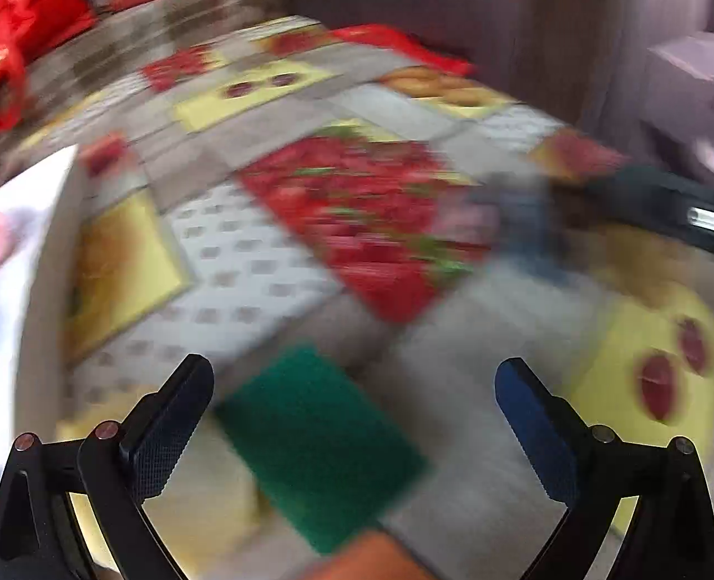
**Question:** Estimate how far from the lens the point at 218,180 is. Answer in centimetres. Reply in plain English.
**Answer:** The estimated depth of the point at 218,180 from the camera is 20.4 cm.

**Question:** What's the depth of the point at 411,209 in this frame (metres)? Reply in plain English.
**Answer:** From the viewpoint of this photo, the point at 411,209 is 0.181 m away.

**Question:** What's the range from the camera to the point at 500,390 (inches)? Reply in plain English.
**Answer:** From the viewpoint of this photo, the point at 500,390 is 4.2 in away.

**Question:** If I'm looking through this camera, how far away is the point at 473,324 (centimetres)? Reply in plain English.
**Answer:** The point at 473,324 sits 14.0 cm from the camera.

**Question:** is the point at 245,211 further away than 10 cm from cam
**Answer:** yep

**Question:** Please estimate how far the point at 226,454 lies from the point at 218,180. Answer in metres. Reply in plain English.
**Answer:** The point at 226,454 and the point at 218,180 are 0.169 m apart.

